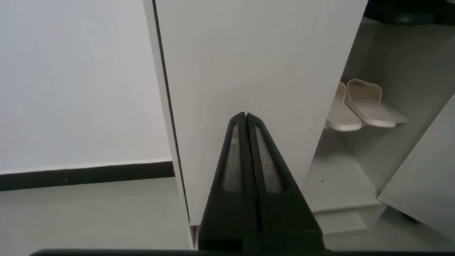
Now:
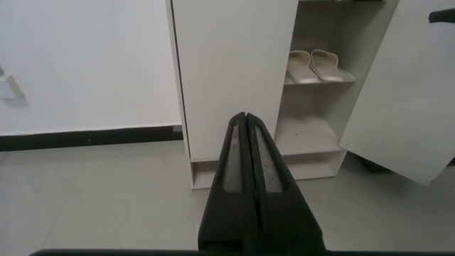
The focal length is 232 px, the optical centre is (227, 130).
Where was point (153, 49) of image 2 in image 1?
[141, 75]
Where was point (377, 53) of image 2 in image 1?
[451, 94]
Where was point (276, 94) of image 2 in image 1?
[309, 150]
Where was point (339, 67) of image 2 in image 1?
[382, 102]
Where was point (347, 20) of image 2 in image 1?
[395, 40]
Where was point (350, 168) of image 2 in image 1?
[384, 216]
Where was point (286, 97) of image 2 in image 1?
hidden
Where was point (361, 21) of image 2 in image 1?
[421, 45]
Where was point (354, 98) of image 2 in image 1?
[404, 145]
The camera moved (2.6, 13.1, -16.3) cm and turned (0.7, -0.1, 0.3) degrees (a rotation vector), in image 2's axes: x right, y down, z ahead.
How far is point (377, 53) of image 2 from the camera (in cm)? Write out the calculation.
Match in image 1: (451, 94)
Lens distortion: small
Without the rotation = (451, 94) rotated by (-0.7, 0.1, -0.3) degrees = (451, 96)
Shift in x = 451 - 377 = 74 px
Pixels from centre = 451 - 227 = 224 px
Depth = (focal length * move right - pixels from centre * move ahead) / shift = (232 * 2.6 - 224 * (-16.3)) / 74 = (603.2 - (-3651.2)) / 74 = 4254.4 / 74 = 57.5 cm
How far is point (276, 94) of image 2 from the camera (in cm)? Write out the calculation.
Match in image 1: (309, 150)
Lens distortion: small
Without the rotation = (309, 150) rotated by (-0.7, 0.1, -0.3) degrees = (310, 152)
Shift in y = 152 - 94 = 58 px
Pixels from centre = 152 - 130 = 22 px
Depth = (focal length * move down - pixels from centre * move ahead) / shift = (232 * 13.1 - 22 * (-16.3)) / 58 = (3039.2 - (-358.6)) / 58 = 3397.8 / 58 = 58.6 cm
